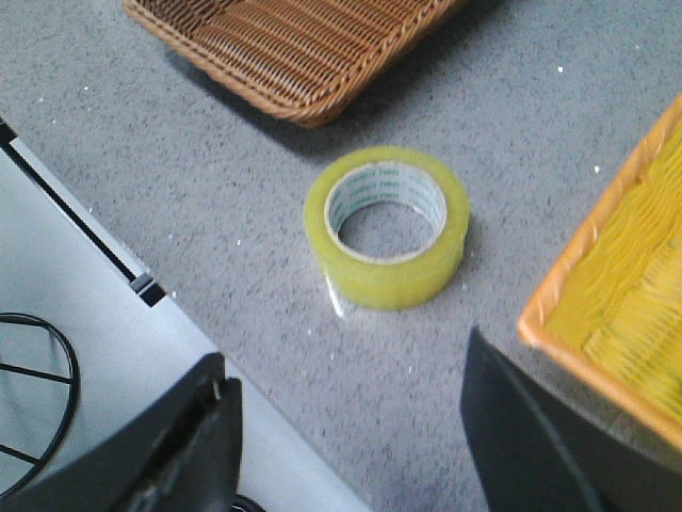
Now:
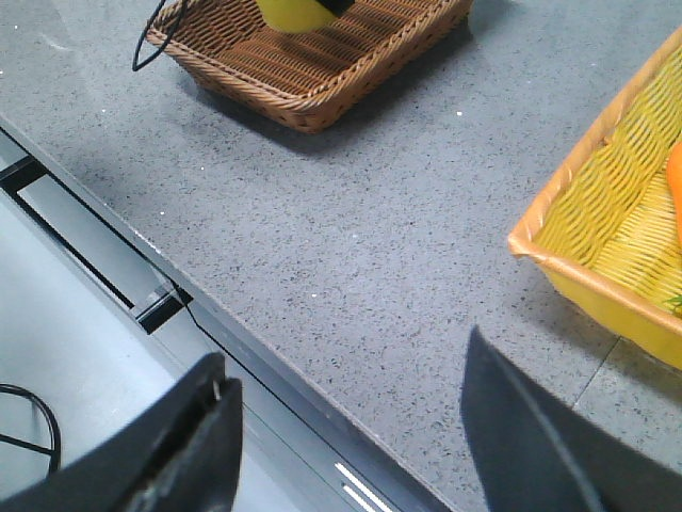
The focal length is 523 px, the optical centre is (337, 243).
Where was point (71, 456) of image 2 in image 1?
[90, 388]
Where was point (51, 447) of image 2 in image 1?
[70, 376]
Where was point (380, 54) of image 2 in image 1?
[391, 47]
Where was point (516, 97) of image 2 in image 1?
[544, 89]
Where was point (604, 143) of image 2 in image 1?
[638, 181]
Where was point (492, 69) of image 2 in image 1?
[520, 49]
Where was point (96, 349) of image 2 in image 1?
[108, 282]
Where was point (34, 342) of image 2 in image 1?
[47, 273]
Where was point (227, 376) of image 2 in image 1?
on the gripper
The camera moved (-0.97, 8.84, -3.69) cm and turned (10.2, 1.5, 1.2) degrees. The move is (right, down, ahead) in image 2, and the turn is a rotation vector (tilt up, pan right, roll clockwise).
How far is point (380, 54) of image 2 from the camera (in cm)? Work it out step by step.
Match in image 1: (391, 47)
Lens distortion: small
With the camera's turn undone = (391, 47) rotated by (-10.2, -1.5, -1.2) degrees = (372, 147)
Shift in y = 147 - 54 = 93 px
Pixels from centre = 147 - 243 = -96 px
Depth = (focal length * move down - pixels from centre * move ahead) / shift = (523 * 8.84 - (-96) * (-3.69)) / 93 = (4623.32 - 354.24) / 93 = 4269.08 / 93 = 45.9 cm
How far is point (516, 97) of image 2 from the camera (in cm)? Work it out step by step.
Match in image 1: (544, 89)
Lens distortion: small
With the camera's turn undone = (544, 89) rotated by (-10.2, -1.5, -1.2) degrees = (519, 183)
Shift in y = 183 - 97 = 86 px
Pixels from centre = 183 - 243 = -60 px
Depth = (focal length * move down - pixels from centre * move ahead) / shift = (523 * 8.84 - (-60) * (-3.69)) / 86 = (4623.32 - 221.4) / 86 = 4401.92 / 86 = 51.2 cm
